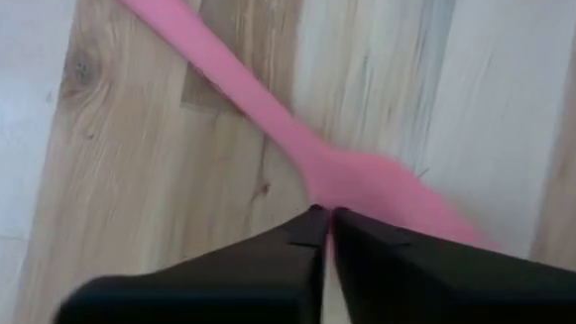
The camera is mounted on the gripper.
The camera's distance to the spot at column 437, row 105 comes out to 9 cm.
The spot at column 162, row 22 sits 9 cm from the camera.
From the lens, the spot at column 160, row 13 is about 9 cm away.
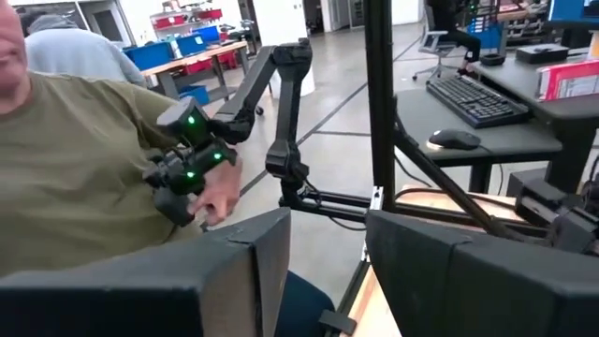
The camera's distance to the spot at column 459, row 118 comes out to 97 cm.
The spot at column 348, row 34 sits 669 cm from the camera.
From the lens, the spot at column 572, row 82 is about 74 cm away.
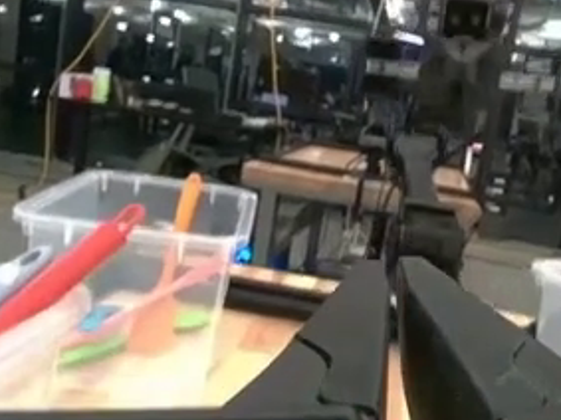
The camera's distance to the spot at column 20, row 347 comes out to 30 cm.
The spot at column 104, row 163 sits 432 cm from the camera.
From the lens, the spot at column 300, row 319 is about 78 cm away.
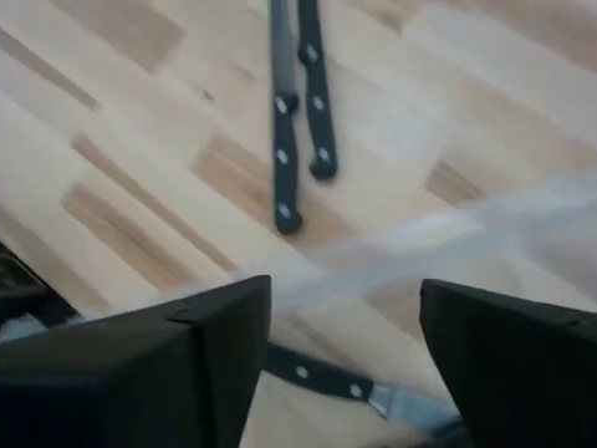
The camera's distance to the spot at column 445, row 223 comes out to 28 cm.
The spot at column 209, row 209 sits 31 cm from the camera.
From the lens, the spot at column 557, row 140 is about 27 cm away.
